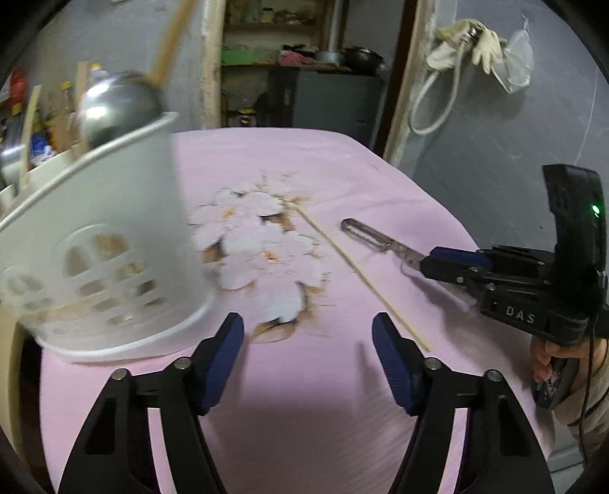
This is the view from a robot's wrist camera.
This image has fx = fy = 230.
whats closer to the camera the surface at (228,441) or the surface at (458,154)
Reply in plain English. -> Should be the surface at (228,441).
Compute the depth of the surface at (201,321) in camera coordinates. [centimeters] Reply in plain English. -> Estimated at 13.1 cm.
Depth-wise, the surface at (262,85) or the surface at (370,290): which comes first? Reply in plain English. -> The surface at (370,290) is closest.
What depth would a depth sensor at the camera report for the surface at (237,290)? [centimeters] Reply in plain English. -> It's about 16.6 cm away.
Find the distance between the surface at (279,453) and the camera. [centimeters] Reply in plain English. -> Roughly 9.4 cm.
